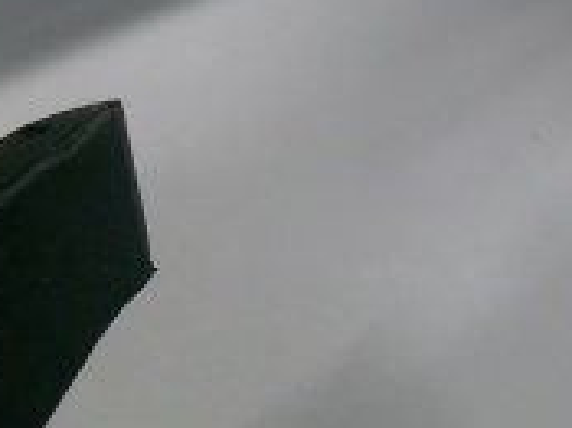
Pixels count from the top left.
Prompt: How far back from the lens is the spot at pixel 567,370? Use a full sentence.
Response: The range from the camera to the spot at pixel 567,370 is 141 mm.

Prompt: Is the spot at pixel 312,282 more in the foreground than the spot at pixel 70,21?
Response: Yes

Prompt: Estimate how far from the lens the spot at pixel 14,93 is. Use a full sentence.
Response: The range from the camera to the spot at pixel 14,93 is 195 mm.

